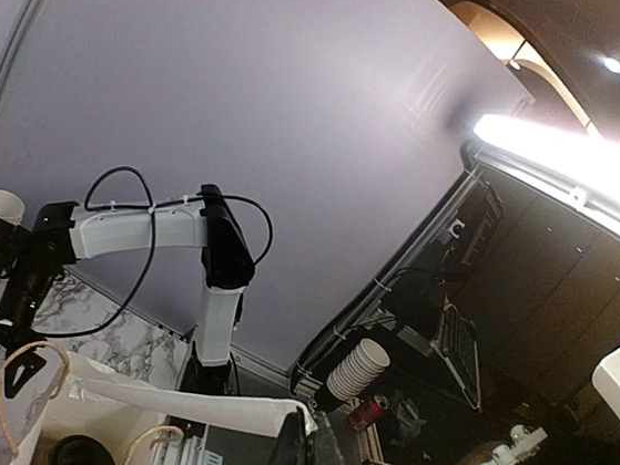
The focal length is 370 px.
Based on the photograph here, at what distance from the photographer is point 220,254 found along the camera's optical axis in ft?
1.554

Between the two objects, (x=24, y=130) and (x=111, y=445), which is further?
(x=24, y=130)

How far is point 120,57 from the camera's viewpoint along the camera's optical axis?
2.119 ft

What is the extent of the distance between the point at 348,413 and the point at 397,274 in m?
0.431

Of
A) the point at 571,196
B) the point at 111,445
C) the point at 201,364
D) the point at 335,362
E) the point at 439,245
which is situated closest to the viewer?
the point at 111,445

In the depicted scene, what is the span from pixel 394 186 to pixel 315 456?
753 mm

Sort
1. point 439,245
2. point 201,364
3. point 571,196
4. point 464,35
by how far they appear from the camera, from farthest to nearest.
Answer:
point 439,245
point 464,35
point 201,364
point 571,196

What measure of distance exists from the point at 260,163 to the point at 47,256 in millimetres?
464

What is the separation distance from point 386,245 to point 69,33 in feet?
2.811

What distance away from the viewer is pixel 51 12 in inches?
23.09

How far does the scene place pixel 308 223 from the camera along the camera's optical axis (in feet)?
2.649

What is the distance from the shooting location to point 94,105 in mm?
678

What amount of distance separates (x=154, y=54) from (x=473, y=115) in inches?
26.73

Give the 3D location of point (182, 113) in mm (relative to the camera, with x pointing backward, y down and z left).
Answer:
(-703, -242, 258)

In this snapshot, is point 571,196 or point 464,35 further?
point 464,35

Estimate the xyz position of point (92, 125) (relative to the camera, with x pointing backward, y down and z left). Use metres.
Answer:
(-0.693, -0.232, 0.468)

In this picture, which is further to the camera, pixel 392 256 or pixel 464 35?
pixel 392 256

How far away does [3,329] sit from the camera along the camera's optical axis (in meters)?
0.362

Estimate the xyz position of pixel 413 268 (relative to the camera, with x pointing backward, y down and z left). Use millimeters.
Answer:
(-833, 82, -236)

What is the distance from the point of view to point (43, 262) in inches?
15.24

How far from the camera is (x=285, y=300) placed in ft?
2.866

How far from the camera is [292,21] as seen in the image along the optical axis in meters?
0.648

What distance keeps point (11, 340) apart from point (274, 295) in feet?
1.924
